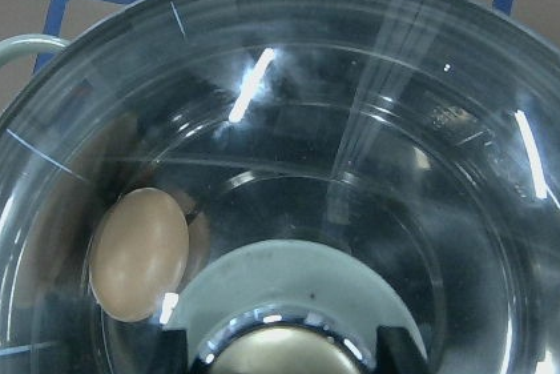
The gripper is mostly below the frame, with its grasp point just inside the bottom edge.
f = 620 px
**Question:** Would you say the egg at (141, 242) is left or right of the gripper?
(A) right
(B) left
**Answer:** (B)

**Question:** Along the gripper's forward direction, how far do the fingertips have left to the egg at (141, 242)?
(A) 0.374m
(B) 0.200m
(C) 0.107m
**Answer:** (C)

